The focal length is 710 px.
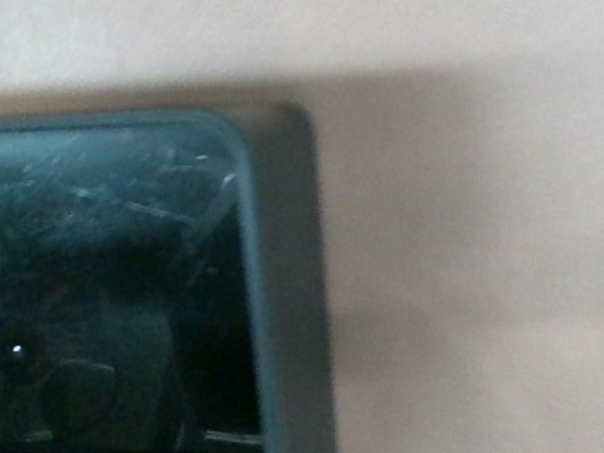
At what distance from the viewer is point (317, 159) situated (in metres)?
0.259

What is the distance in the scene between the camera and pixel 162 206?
0.882 ft

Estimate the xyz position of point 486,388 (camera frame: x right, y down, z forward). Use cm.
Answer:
(7.3, 6.4, 27.4)

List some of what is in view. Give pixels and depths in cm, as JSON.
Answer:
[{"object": "box wall", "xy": [290, 344], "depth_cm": 20.4}]

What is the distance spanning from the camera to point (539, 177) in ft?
0.810

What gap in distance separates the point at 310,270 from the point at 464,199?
0.063m

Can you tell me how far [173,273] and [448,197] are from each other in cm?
10.9

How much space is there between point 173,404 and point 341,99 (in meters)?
0.144

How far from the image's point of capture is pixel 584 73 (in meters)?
0.234

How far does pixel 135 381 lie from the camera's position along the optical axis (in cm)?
29.7

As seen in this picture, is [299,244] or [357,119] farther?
[357,119]

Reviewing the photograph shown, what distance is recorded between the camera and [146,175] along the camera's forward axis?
10.49 inches

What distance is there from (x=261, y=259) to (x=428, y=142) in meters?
0.104

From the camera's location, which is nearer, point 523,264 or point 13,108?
point 523,264

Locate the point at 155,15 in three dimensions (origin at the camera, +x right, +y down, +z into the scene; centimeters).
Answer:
(-5.4, -7.8, 26.3)

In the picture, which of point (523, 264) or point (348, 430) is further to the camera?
point (348, 430)

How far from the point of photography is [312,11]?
251 millimetres

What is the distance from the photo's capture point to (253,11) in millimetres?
255
